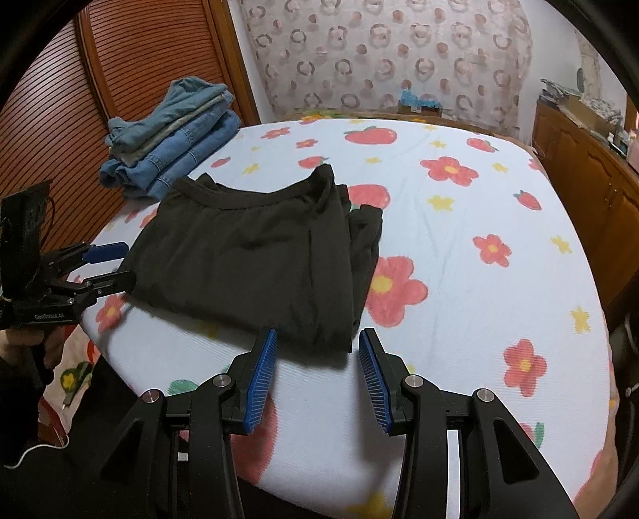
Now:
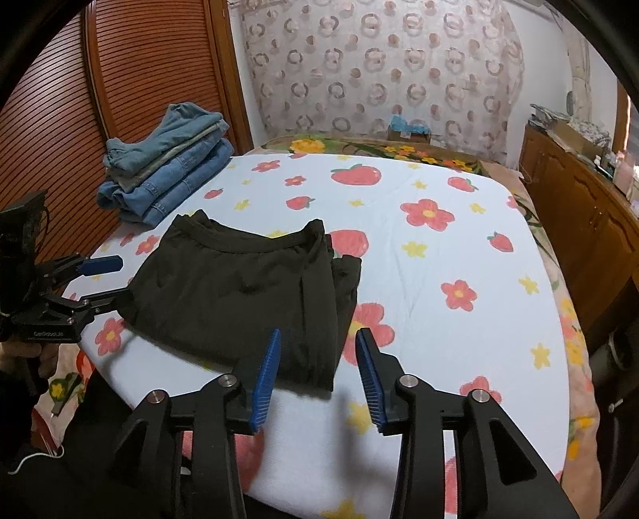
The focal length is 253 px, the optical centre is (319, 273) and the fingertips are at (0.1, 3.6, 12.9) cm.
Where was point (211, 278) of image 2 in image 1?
[211, 236]
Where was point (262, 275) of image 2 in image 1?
[266, 229]
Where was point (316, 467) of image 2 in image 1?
[333, 451]
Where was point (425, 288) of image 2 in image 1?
[457, 241]
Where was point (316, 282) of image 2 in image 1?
[326, 233]
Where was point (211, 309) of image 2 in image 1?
[211, 269]
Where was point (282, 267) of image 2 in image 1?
[288, 219]
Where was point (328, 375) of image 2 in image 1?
[343, 338]
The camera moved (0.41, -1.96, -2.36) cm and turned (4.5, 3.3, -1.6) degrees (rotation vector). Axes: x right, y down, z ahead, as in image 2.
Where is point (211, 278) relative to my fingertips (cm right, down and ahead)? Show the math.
Same point in image 1: (211, 236)
Lens distortion: too large to triangulate
Depth ≈ 20.6 cm
Right of the camera ≈ -9.4 cm
Down from the camera ≈ 0.4 cm
Offset = (right, down, depth) - fingertips = (-9.4, 0.4, 20.6) - (0.1, 3.6, 12.9) = (-9.5, -3.2, 7.7) cm
Between the fingers? no
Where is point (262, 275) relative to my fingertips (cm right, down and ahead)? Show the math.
Same point in image 1: (266, 229)
Lens distortion: small
Corrected for the turn = (266, 229) rotated by (-4.5, -3.3, 1.6) degrees = (252, 247)
Disparity in y = 247 - 275 = -28 px
Pixels from centre = 247 - 273 = -26 px
Depth = (focal length * move down - pixels from centre * move ahead) / disparity = (253 * (-1.96) - (-26) * (-2.36)) / (-28) = (-495.88 - 61.36) / (-28) = -557.24 / (-28) = 19.9 cm
Right of the camera = (x - centre x) * depth / focal length = (262 - 319) * 19.9 / 253 = -4.5 cm
Down from the camera = (y - centre y) * depth / focal length = (275 - 273) * 19.9 / 253 = 0.2 cm
Offset = (right, down, depth) - fingertips = (-4.5, 0.2, 19.9) - (0.1, 3.6, 12.9) = (-4.6, -3.4, 7.0) cm
Between the fingers? no
